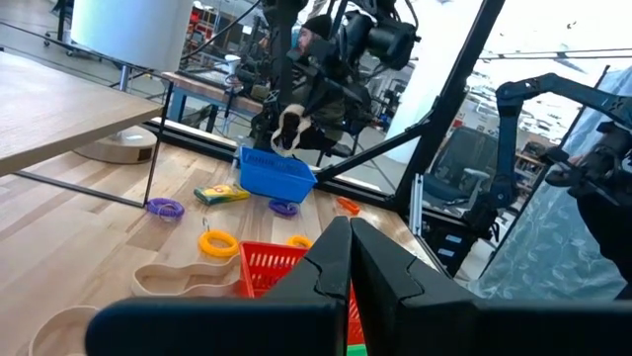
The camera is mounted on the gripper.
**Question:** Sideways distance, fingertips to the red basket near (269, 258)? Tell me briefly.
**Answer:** 6.6 cm left, roughly.

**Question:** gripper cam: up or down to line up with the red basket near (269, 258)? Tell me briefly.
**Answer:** Down, in its own frame.

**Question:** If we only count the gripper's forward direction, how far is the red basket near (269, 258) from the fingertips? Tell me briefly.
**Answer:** Around 21.2 cm forward.

